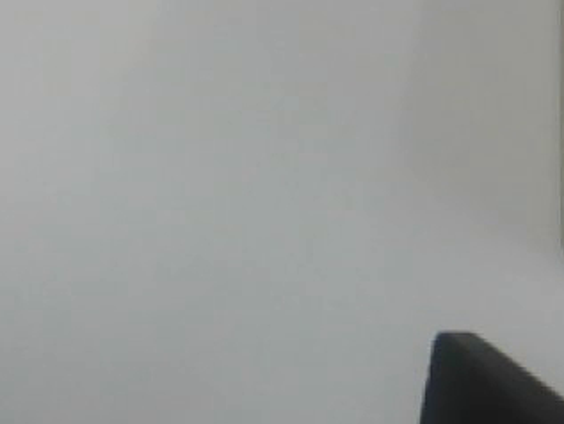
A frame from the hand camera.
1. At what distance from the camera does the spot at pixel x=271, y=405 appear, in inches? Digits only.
15.4
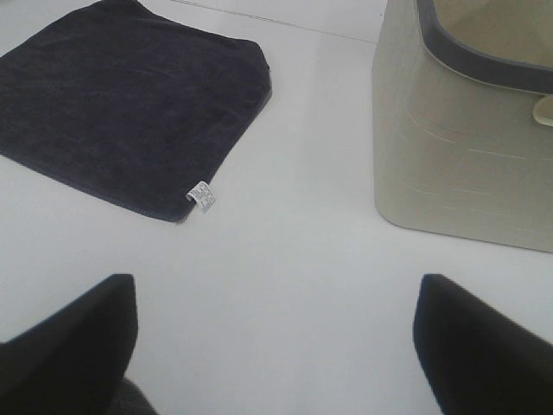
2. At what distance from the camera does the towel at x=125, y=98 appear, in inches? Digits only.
20.1
